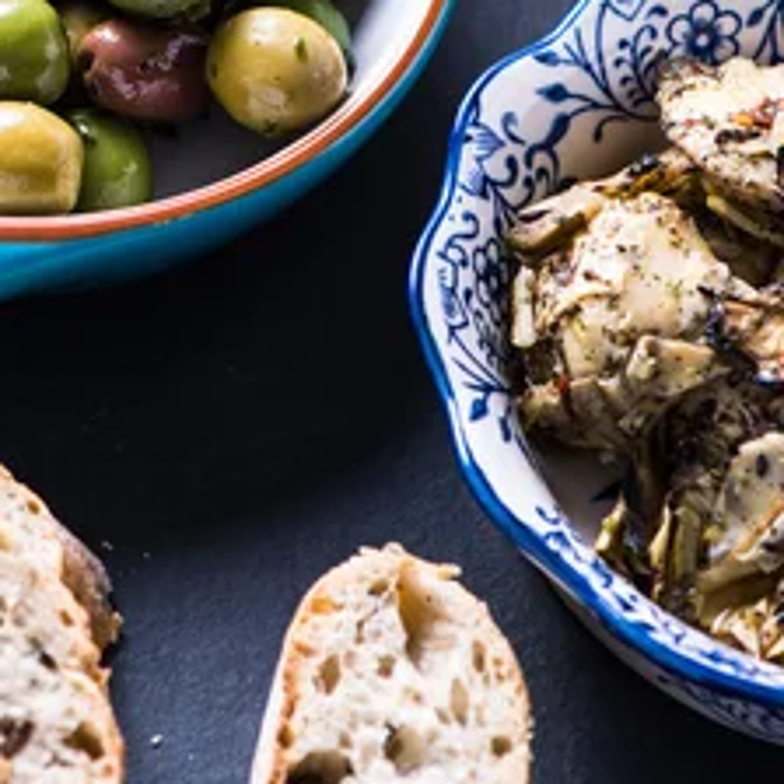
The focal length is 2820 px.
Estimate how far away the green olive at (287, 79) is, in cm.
46.5
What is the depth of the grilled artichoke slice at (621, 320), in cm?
43.7
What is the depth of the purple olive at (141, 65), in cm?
46.9
